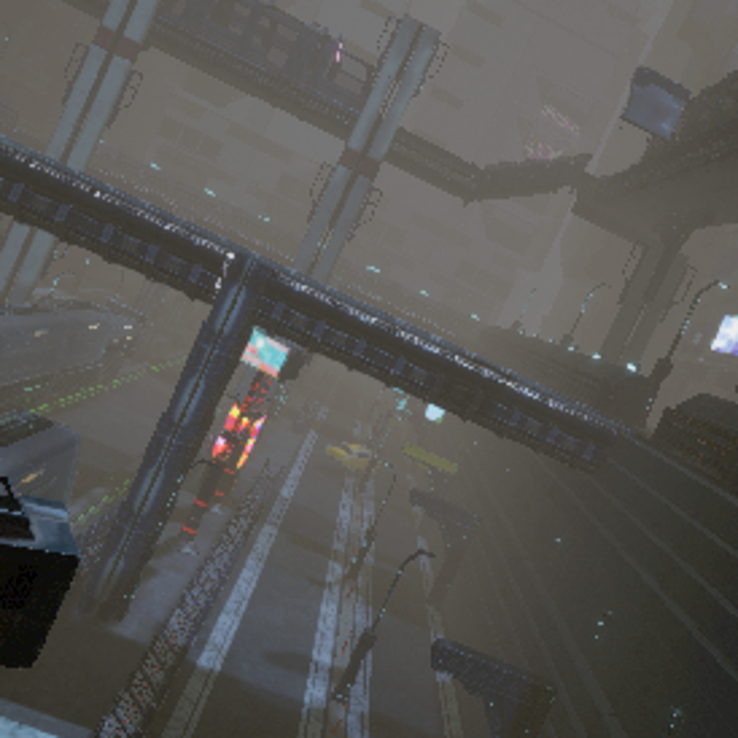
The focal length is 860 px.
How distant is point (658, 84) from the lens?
37.8 m

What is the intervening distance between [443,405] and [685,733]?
13.4 m

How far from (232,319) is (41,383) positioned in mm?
21473

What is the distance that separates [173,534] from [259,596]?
5.08 m

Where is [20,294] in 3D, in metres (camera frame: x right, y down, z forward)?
(-18.35, -3.95, 50.41)

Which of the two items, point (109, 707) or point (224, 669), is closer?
point (109, 707)

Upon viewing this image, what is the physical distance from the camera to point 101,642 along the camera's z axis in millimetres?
26621

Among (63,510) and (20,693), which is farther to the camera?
(20,693)

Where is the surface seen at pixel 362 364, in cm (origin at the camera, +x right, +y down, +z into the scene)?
(-1, -10, 2720)

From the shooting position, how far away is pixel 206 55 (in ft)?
165

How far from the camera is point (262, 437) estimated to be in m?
61.5

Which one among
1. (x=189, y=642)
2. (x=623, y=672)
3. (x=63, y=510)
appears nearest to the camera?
(x=63, y=510)

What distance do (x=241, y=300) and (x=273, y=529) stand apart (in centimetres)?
1905

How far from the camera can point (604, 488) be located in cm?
2679

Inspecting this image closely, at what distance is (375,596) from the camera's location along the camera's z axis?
39.6 meters

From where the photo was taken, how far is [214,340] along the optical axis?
26966mm

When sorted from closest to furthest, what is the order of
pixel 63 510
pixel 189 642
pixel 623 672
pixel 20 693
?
pixel 63 510 < pixel 623 672 < pixel 20 693 < pixel 189 642

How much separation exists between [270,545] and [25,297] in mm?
20803

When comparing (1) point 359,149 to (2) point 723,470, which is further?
(1) point 359,149

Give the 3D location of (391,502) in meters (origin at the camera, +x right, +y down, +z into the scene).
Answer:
(1.95, 9.10, 58.80)

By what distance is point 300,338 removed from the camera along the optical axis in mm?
27198

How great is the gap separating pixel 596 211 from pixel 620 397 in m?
24.0

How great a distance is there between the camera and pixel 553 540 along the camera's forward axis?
29.6 metres
